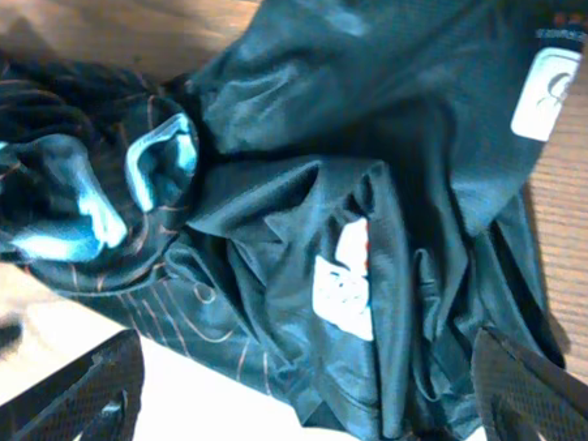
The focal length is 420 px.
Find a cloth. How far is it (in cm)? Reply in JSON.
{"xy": [318, 261], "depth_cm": 20.2}
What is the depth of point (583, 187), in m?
0.199
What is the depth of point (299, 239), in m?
0.209
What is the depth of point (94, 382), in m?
0.075
